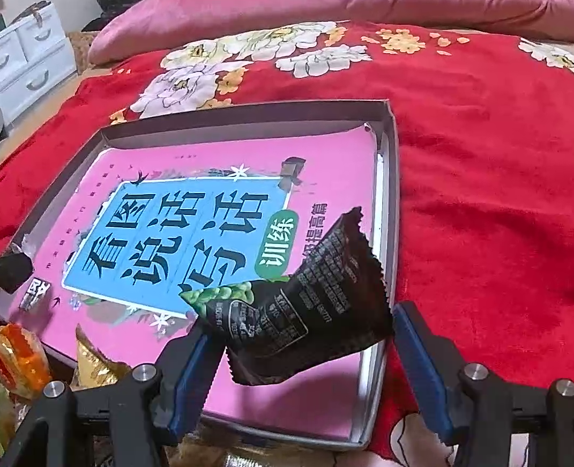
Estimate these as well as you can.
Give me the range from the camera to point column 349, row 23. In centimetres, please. Roughly 41 cm from the viewpoint.
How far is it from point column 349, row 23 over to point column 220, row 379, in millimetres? It's about 481 mm.
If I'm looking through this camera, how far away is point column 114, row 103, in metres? 0.42 m or so.
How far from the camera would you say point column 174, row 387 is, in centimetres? It's 7 cm away.
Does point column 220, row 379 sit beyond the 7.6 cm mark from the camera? Yep.
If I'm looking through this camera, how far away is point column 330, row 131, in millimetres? It's roughly 249 mm from the lens.
